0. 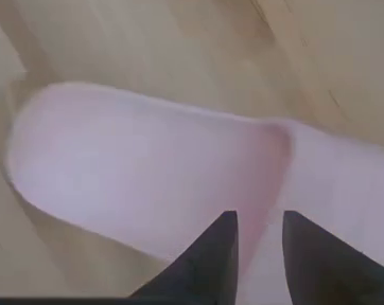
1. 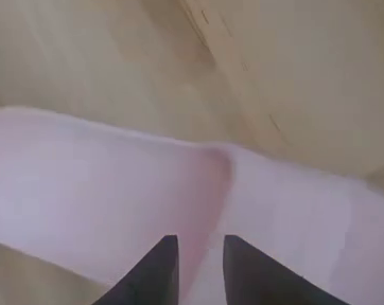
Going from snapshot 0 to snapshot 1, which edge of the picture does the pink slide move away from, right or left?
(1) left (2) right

2

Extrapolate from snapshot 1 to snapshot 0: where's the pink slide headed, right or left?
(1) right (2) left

1

